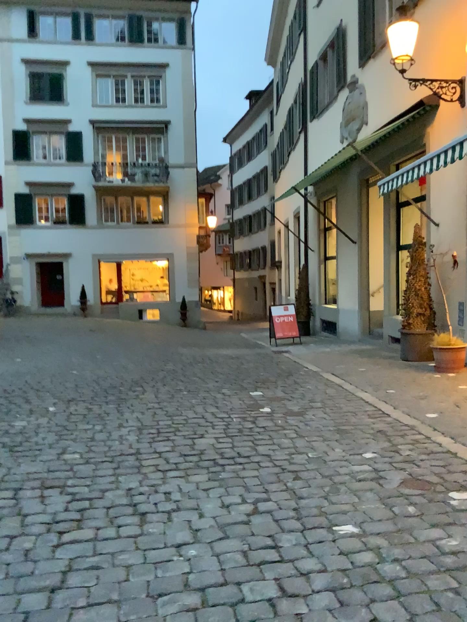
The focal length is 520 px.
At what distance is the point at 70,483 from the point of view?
10.8 ft

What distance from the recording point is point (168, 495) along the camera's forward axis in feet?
10.2

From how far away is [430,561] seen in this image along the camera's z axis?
7.73 feet

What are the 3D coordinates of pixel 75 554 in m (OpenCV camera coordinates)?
(-0.74, 1.18, 2.44)

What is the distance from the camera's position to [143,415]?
4891 mm

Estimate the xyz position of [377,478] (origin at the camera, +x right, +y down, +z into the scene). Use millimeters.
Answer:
(940, 1136, 3352)

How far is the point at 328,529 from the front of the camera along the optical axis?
2672mm

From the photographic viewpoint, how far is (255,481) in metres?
3.34

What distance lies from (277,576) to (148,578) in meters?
0.56

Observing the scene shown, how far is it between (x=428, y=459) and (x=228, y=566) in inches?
77.4

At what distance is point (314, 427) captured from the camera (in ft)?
14.9

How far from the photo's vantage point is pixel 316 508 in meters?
2.93

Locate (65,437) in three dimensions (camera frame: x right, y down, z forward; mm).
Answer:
(-1361, 1088, 4207)

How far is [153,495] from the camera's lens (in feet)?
10.2
